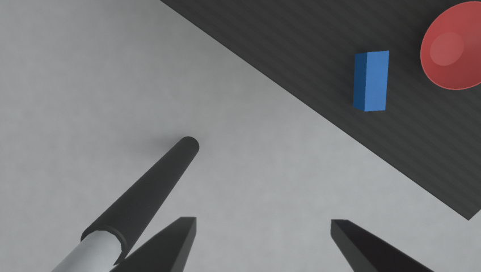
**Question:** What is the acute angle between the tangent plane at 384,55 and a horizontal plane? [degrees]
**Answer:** 0

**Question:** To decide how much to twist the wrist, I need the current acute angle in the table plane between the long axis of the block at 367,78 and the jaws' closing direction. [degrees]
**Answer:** 85

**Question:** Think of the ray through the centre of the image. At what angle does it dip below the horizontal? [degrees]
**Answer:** 75

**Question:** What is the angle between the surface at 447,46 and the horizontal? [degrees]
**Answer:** 0

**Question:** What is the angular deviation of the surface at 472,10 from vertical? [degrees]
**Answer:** 42

